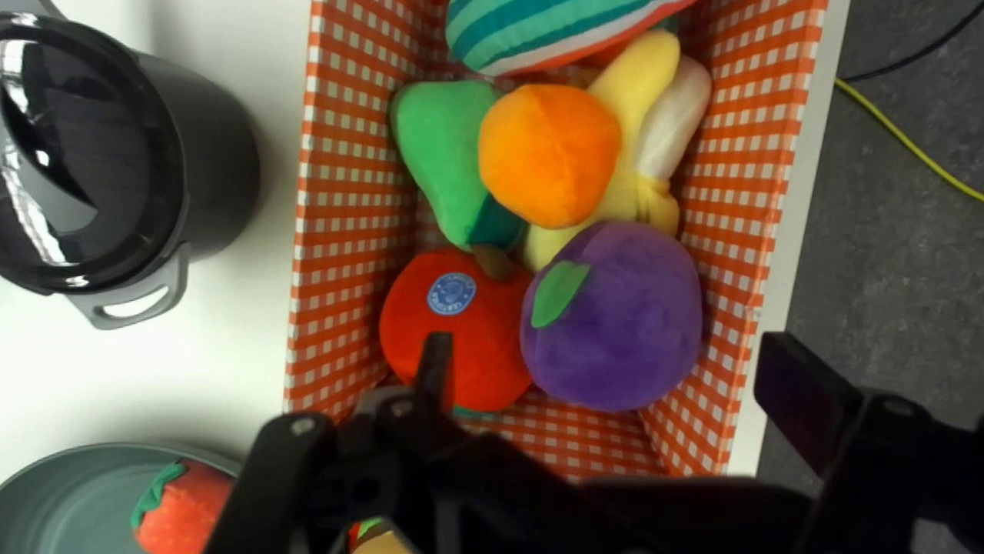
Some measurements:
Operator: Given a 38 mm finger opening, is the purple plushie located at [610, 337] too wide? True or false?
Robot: true
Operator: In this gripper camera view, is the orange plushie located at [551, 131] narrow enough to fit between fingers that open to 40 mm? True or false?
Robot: false
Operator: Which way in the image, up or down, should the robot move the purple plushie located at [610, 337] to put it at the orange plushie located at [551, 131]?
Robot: up
